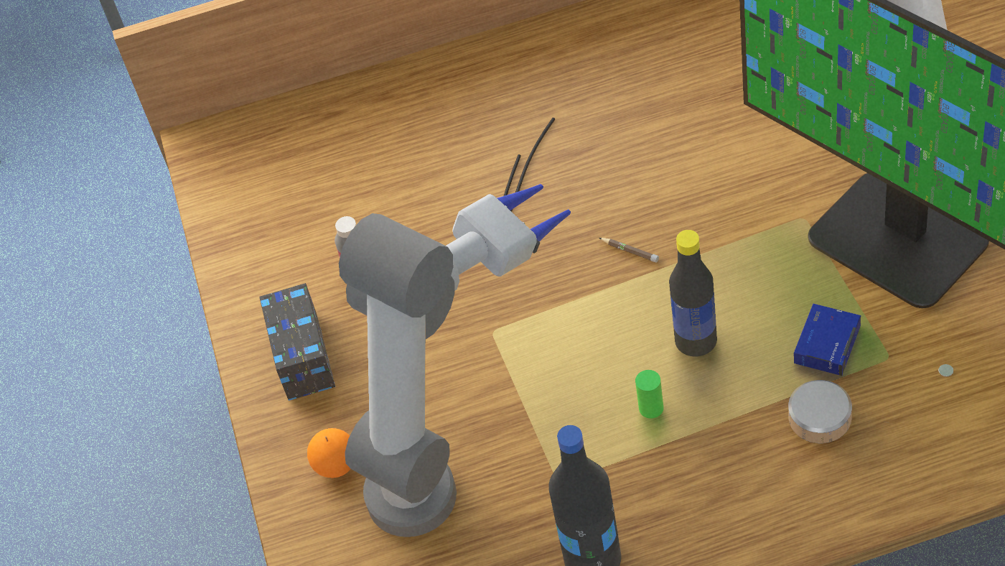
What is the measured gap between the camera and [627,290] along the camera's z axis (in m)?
2.724

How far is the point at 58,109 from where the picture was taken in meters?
4.026

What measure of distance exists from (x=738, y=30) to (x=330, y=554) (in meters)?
1.101

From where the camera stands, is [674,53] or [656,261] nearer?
[656,261]

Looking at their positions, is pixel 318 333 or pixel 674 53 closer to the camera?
pixel 318 333

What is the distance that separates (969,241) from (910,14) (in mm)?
461

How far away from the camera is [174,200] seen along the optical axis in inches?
150.52

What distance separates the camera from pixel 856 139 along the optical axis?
2.612m

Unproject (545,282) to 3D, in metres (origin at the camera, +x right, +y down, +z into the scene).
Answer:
(0.064, -0.001, 2.753)

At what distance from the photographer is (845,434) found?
8.302 ft

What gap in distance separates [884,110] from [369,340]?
0.772 metres

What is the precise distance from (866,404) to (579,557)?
46.9 centimetres

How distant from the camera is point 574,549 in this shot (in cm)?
237.9

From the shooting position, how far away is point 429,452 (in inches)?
95.50

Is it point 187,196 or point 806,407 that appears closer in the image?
point 806,407

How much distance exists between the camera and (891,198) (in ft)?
8.744

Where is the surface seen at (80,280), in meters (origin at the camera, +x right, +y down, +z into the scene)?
(-0.842, -0.005, 3.726)
